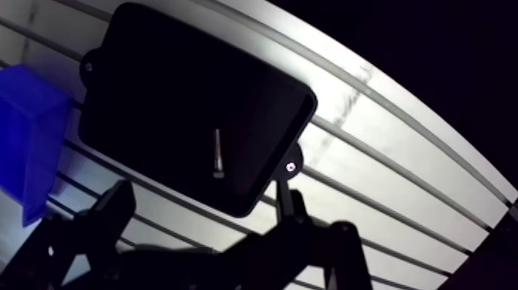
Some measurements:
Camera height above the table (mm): 265
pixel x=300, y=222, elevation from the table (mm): 168
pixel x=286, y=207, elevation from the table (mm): 152
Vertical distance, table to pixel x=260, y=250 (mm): 188
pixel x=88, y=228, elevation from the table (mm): 176
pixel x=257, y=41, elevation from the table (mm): 0
